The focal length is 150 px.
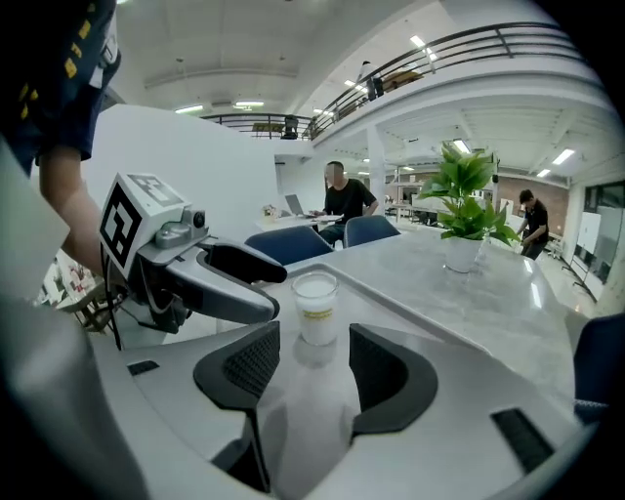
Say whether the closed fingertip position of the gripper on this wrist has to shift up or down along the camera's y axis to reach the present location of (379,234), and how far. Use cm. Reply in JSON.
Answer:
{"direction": "up", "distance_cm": 14.3}

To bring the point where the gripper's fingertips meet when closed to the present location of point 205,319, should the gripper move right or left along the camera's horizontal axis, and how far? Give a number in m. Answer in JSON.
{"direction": "left", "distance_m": 0.219}

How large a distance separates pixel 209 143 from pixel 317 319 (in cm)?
321.8

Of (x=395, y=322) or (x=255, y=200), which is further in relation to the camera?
(x=255, y=200)

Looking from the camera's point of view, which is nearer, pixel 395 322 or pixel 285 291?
pixel 395 322

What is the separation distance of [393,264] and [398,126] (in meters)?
4.017

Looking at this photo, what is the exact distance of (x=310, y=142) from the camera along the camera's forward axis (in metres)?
4.222

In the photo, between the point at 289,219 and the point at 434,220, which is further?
the point at 434,220

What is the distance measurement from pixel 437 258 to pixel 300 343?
1.625 ft

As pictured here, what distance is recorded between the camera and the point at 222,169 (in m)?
2.206

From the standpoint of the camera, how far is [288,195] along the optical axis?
1.482m

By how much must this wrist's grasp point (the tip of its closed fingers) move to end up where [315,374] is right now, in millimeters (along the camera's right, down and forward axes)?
(12, 97, 43)

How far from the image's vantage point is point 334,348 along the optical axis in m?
0.182

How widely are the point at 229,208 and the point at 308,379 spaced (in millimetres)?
2959

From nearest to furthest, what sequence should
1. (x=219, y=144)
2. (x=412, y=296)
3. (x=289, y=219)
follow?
(x=412, y=296), (x=289, y=219), (x=219, y=144)

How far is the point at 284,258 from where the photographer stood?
0.584 meters

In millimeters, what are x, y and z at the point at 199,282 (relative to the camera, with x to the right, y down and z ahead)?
(-91, 25, 101)

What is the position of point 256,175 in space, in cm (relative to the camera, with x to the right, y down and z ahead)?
(-107.8, -147.8, 256.8)

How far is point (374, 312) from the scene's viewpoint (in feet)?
0.777

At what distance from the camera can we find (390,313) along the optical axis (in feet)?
0.741

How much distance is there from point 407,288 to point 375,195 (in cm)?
300.5

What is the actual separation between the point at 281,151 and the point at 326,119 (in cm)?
194.0

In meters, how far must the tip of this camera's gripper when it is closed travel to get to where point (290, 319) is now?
0.150

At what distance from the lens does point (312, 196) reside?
5901 millimetres

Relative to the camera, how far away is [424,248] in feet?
1.618

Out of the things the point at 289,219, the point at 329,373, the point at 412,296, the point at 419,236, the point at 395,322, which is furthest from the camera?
the point at 289,219

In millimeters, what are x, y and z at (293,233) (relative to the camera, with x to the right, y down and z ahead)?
(-79, -75, 613)
